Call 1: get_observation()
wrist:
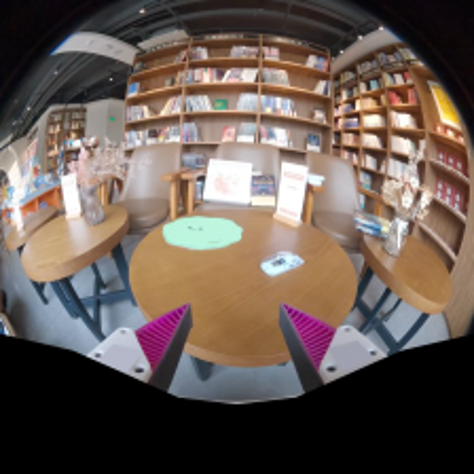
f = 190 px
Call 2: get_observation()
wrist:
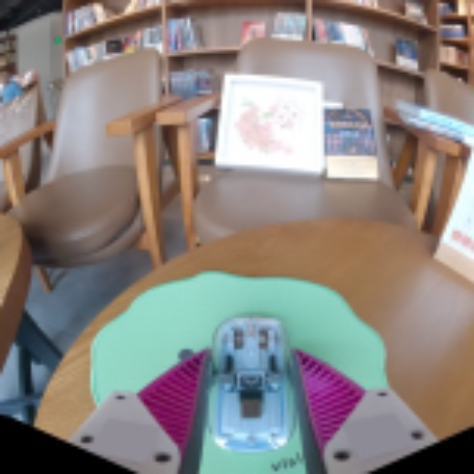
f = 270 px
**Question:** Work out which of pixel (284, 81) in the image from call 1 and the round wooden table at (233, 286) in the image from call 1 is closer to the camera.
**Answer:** The round wooden table at (233, 286) in the image from call 1 is closer to the camera.

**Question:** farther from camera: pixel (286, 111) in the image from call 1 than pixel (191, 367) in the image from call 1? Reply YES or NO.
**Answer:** YES

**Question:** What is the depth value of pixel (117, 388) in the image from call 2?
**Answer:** Around 17.9cm.

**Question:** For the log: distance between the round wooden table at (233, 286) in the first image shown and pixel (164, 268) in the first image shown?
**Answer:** ~17.0cm

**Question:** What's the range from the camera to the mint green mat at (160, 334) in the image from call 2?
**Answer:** The mint green mat at (160, 334) in the image from call 2 sits about 22.3cm away.

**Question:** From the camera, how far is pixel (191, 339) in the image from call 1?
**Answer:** Estimated at 25.4cm.

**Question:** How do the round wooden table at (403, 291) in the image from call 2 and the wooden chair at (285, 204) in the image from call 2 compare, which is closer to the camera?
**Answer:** I'd say the round wooden table.

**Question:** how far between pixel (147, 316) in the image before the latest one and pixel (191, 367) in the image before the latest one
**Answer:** That's roughly 53.1cm.

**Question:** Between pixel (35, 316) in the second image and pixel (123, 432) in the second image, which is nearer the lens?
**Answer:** That would be pixel (123, 432) in the second image.

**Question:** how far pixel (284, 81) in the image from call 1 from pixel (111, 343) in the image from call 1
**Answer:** 230.7cm or so.

